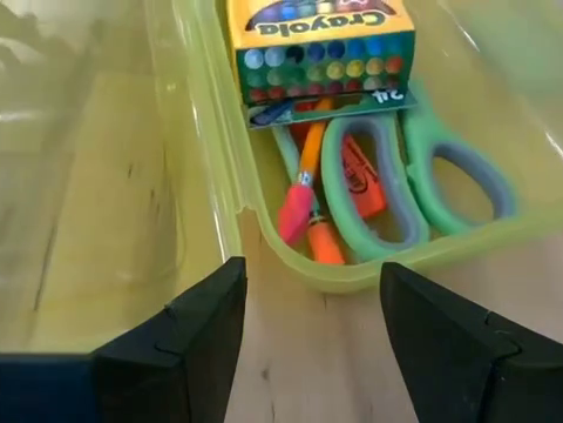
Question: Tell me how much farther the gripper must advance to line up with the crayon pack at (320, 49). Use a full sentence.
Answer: The axial distance from the jaws to the crayon pack at (320, 49) is 6.6 cm.

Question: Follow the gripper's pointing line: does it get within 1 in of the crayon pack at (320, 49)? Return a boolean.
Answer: False

